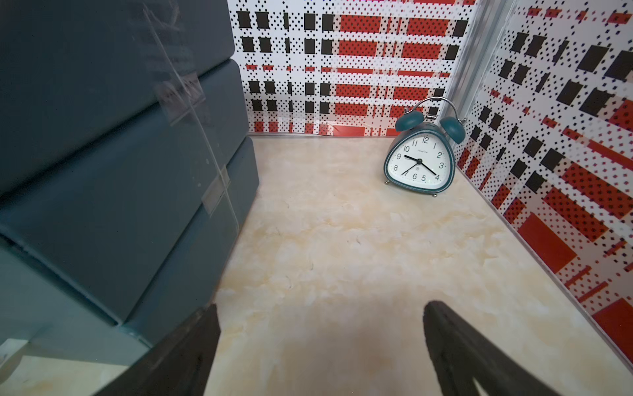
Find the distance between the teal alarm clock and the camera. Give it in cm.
28.7
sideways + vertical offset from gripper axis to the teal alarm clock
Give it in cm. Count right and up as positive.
+13.0, +0.0
